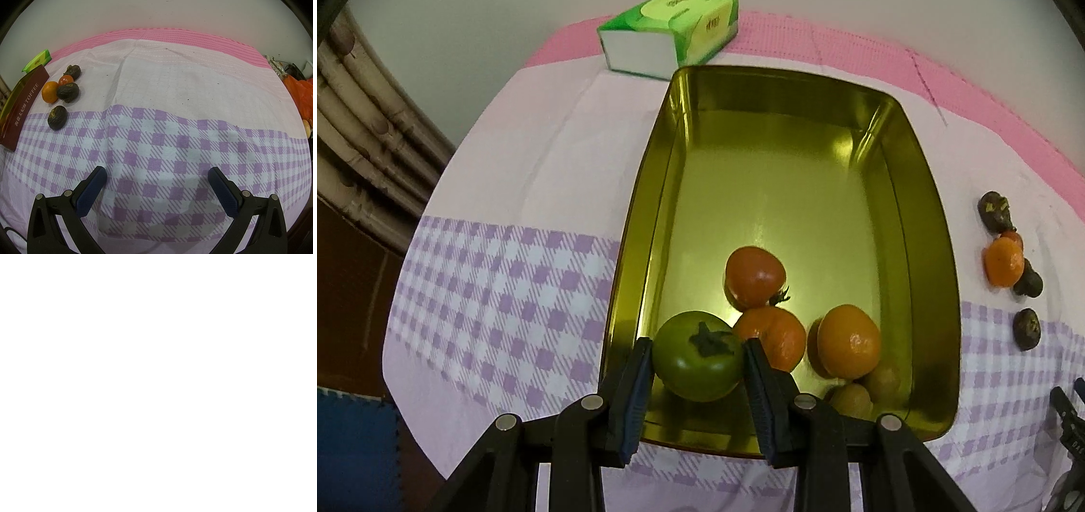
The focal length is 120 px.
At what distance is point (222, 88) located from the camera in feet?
0.420

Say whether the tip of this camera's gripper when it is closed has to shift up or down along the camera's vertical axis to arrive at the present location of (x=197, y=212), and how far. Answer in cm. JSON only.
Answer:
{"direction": "down", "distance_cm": 2.3}

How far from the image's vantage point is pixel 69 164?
8.6 centimetres

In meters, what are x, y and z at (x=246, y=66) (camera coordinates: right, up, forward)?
(0.190, 0.141, 0.173)

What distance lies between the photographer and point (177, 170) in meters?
0.086

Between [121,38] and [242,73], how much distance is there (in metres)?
0.258

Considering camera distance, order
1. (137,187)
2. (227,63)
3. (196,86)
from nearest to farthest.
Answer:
(137,187), (196,86), (227,63)

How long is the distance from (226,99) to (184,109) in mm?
59

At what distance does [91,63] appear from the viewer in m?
0.154

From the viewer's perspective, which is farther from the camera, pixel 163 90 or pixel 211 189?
pixel 163 90

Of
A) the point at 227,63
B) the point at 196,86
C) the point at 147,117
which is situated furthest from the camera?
the point at 227,63

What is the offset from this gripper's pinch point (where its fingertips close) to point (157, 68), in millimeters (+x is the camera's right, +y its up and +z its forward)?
(0, 118, 8)

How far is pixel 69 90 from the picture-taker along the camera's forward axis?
0.379 feet

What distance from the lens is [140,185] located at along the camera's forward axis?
0.080m

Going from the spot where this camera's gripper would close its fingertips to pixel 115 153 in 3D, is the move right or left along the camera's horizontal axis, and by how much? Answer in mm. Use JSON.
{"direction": "left", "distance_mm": 33}

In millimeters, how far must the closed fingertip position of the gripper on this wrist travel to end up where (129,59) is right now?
148

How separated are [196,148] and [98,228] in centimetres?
10.4

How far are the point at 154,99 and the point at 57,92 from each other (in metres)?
0.132

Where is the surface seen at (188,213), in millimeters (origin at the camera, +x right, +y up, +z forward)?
(23, -60, 71)

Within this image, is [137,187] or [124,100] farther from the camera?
[124,100]

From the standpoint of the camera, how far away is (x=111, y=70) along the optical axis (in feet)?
0.449

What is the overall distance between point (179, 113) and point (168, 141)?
0.030 m

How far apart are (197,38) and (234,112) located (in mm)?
229

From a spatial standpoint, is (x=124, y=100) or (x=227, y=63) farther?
(x=227, y=63)

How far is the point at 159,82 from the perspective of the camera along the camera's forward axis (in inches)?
4.94

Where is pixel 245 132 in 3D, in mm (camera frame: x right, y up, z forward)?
(93, 0, 102)

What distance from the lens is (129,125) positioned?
0.100 meters
